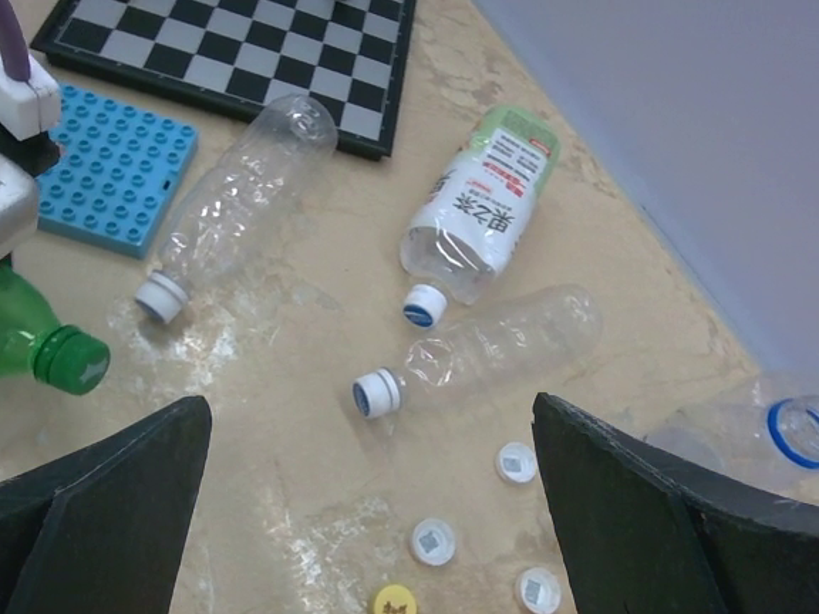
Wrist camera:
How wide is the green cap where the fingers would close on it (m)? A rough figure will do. 0.03
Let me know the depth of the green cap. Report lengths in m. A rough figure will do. 0.26
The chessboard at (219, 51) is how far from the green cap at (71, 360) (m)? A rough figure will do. 0.37
